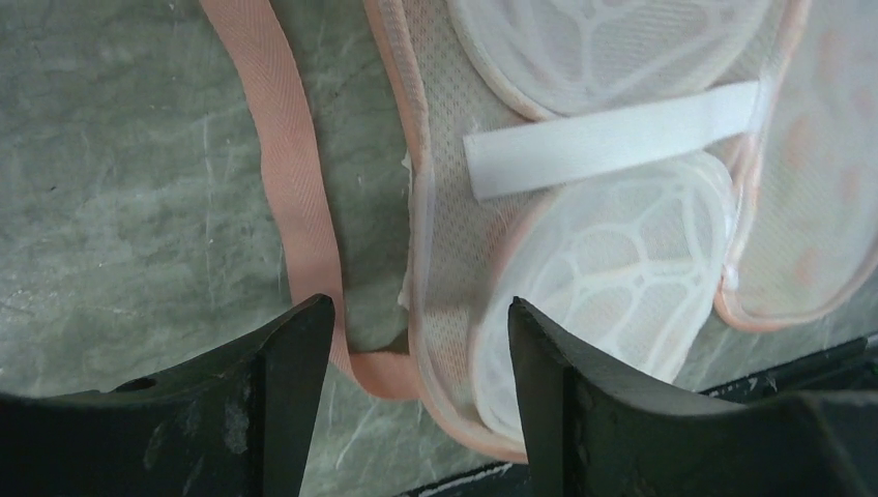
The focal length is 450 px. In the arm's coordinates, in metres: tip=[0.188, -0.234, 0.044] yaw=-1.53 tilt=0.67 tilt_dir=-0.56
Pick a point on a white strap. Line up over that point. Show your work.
White strap: at (525, 157)
Spot straight below the gripper: (387, 267)
Error right in the image ≈ 0.043 m
Error up in the image ≈ 0.045 m
Image right, in the arm's axes = (cos(yaw), sin(yaw)) = (cos(-1.53), sin(-1.53)) = (0.041, -0.999)
Image up, in the arm's axes = (-sin(yaw), cos(yaw)) = (0.999, 0.041)
Move = error right × image right + error up × image up = 0.043 × (0.041, -0.999) + 0.045 × (0.999, 0.041) = (0.047, -0.041) m
Goal = tip + move = (0.188, -0.234) + (0.047, -0.041) = (0.235, -0.275) m
Length of the move = √(0.047² + (-0.041)²) = 0.062 m
Lined up before moving (within 0.02 m)? 0.062 ≥ 0.02, so no
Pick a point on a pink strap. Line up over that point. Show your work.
Pink strap: at (245, 23)
Spot straight below the gripper: (387, 267)
Error right in the image ≈ -0.043 m
Error up in the image ≈ 0.086 m
Image right, in the arm's axes = (cos(yaw), sin(yaw)) = (cos(-1.53), sin(-1.53)) = (0.041, -0.999)
Image up, in the arm's axes = (-sin(yaw), cos(yaw)) = (0.999, 0.041)
Move = error right × image right + error up × image up = -0.043 × (0.041, -0.999) + 0.086 × (0.999, 0.041) = (0.084, 0.046) m
Goal = tip + move = (0.188, -0.234) + (0.084, 0.046) = (0.272, -0.188) m
Length of the move = √(0.084² + 0.046²) = 0.096 m
Lined up before moving (within 0.02 m)? 0.096 ≥ 0.02, so no
